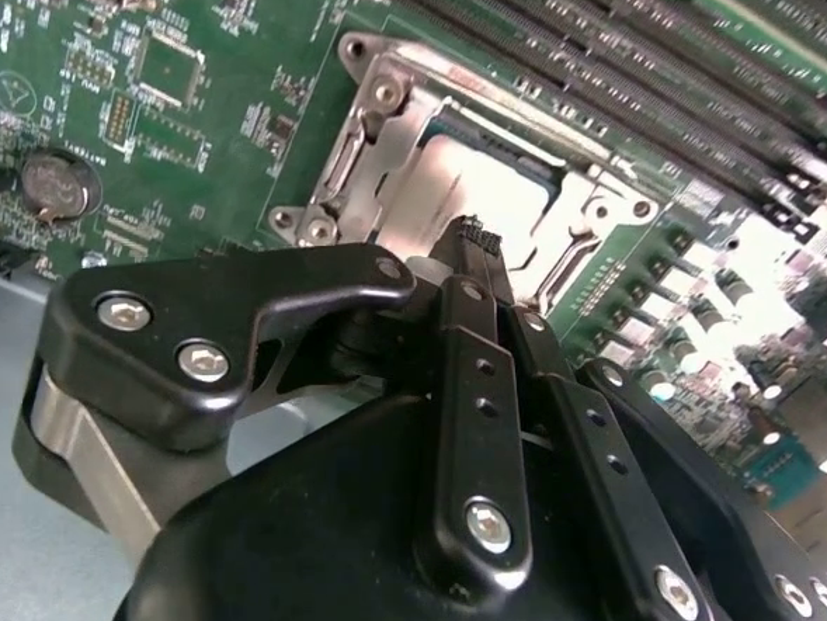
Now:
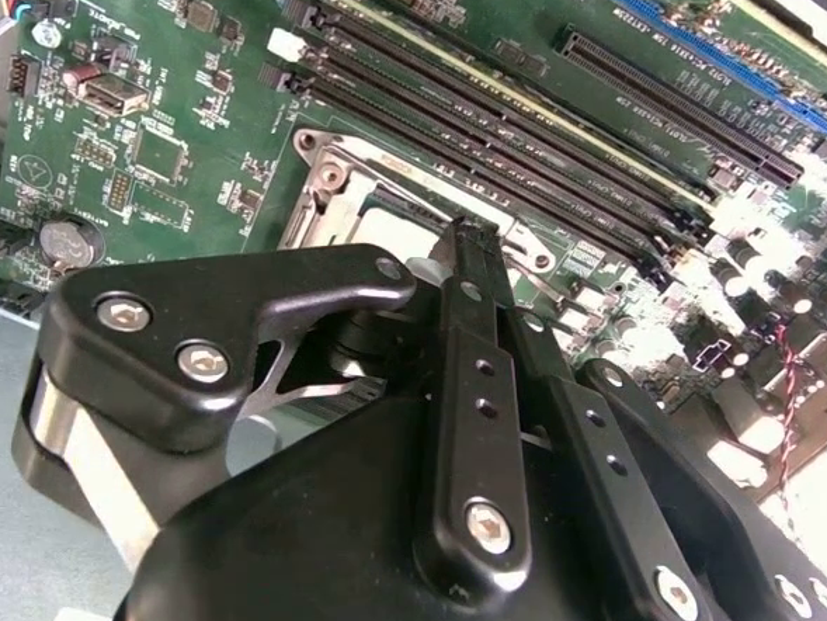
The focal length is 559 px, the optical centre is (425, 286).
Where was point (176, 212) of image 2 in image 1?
[189, 147]
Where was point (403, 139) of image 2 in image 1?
[480, 44]
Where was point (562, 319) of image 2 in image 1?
[663, 282]
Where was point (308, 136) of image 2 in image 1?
[356, 44]
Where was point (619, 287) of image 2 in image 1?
[734, 243]
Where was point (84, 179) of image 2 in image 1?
[77, 103]
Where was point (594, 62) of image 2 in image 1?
out of view
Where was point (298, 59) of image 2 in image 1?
out of view
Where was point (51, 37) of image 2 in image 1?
out of view
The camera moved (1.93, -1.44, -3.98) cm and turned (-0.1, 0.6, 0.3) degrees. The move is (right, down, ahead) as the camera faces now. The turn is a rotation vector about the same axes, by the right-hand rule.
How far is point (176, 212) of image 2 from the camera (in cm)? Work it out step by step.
In image 1: (189, 147)
Lens distortion: small
Corrected for the turn = (189, 147) rotated by (0.1, -0.6, -0.3) degrees = (181, 147)
Shift in y = 147 - 212 = -65 px
Pixels from centre = 147 - 286 = -139 px
Depth = (focal length * move down - pixels from centre * move ahead) / shift = (559 * (-1.44) - (-139) * (-3.98)) / (-65) = (-804.96 - 553.22) / (-65) = -1358.18 / (-65) = 20.9 cm
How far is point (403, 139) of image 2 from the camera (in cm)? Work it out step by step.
In image 1: (480, 44)
Lens distortion: small
Corrected for the turn = (480, 44) rotated by (0.1, -0.6, -0.3) degrees = (473, 43)
Shift in y = 43 - 139 = -96 px
Pixels from centre = 43 - 286 = -243 px
Depth = (focal length * move down - pixels from centre * move ahead) / shift = (559 * (-1.44) - (-243) * (-3.98)) / (-96) = (-804.96 - 967.14) / (-96) = -1772.1 / (-96) = 18.5 cm
